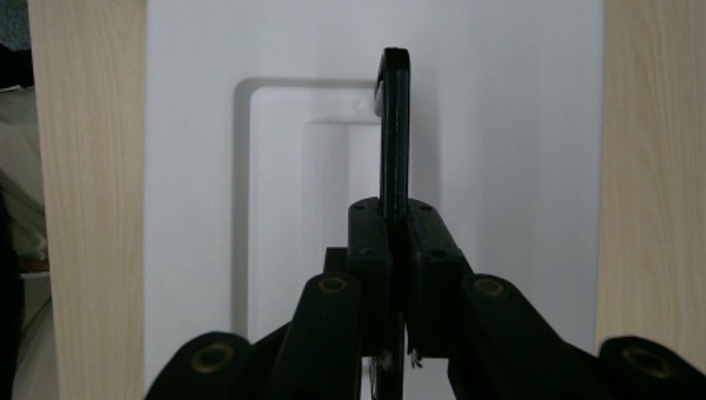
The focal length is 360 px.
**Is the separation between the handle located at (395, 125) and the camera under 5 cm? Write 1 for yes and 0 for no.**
0

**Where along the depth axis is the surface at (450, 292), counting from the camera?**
roughly 7.4 cm

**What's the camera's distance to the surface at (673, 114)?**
roughly 30.4 cm

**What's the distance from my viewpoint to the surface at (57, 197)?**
roughly 27.9 cm

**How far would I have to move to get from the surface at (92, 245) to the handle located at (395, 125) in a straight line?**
roughly 29.3 cm

